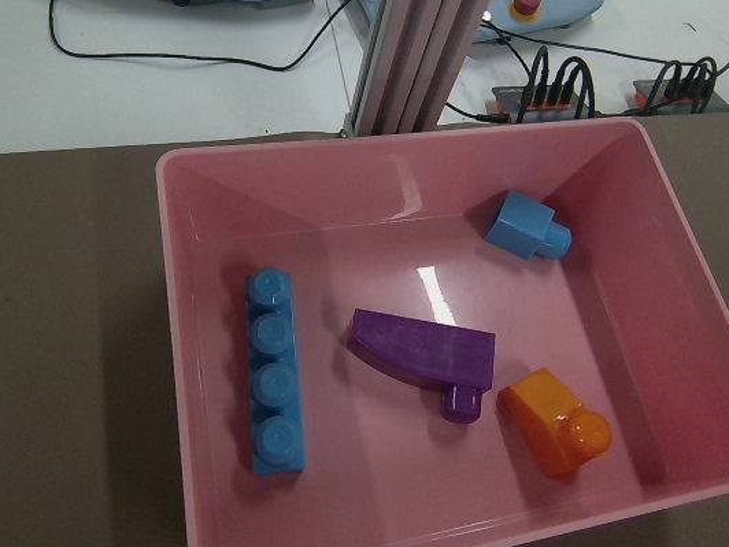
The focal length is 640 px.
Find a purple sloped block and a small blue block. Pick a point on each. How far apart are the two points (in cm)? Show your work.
Purple sloped block: pixel (432, 355), depth ≈ 41.3 cm
Small blue block: pixel (273, 372), depth ≈ 38.5 cm
Offset in the image plane ≈ 9.9 cm
Depth offset = 41.3 − 38.5 = 2.8 cm
Total distance = √(offset in the image plane² + depth offset²) = √(9.9² + 2.8²) = 10.3 cm
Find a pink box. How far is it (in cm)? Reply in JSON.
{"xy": [377, 224], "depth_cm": 48.7}
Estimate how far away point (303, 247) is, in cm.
46.8
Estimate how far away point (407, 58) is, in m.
0.41
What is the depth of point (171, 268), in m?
0.34
